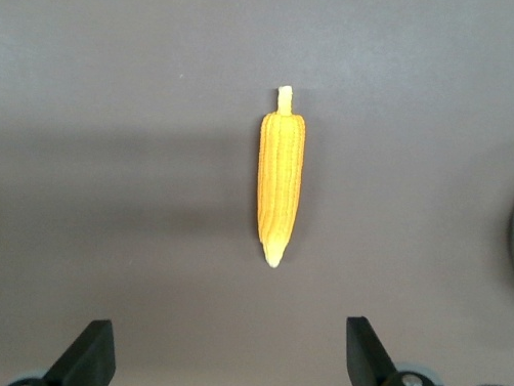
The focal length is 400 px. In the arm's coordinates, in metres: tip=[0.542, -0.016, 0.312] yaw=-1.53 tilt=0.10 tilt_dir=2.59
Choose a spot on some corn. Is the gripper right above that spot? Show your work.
Corn: pixel (281, 171)
Where the gripper would land: (258, 184)
Offset right in the picture ~ 0.024 m
Offset up in the picture ~ 0.016 m
Picture right, in the arm's axes = (cos(yaw), sin(yaw)) = (cos(-1.53), sin(-1.53)) = (0.041, -0.999)
Picture up, in the arm's axes = (-sin(yaw), cos(yaw)) = (0.999, 0.041)
Move = offset right * picture right + offset up * picture up = 0.024 * (0.041, -0.999) + 0.016 * (0.999, 0.041) = (0.017, -0.023) m
New position = tip + move = (0.542, -0.016) + (0.017, -0.023) = (0.559, -0.039) m
Distance to move = sqrt(0.017**2 + (-0.023)**2) = 0.029 m
Lined up (within 0.02 m)? 0.029 >= 0.02, so no
